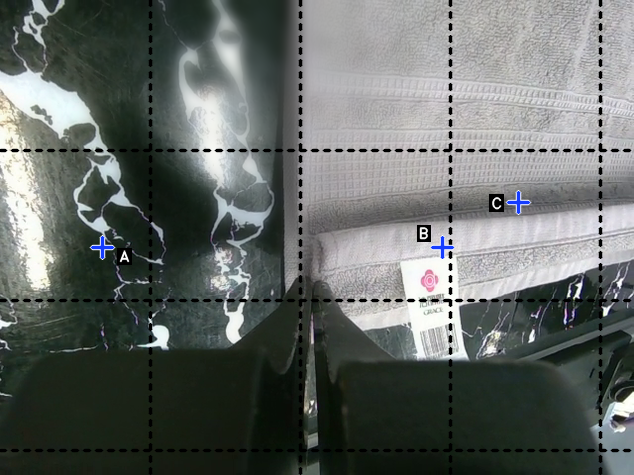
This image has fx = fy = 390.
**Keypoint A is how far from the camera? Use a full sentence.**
Keypoint A has a depth from the camera of 14.5 cm.

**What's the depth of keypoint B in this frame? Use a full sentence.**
Keypoint B appears at a camera distance of 17.1 cm.

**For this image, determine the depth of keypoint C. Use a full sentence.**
The distance between the lens and keypoint C is 22.3 cm.

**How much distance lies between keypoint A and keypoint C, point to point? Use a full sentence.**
The actual distance between keypoint A and keypoint C is close to 21.4 cm.

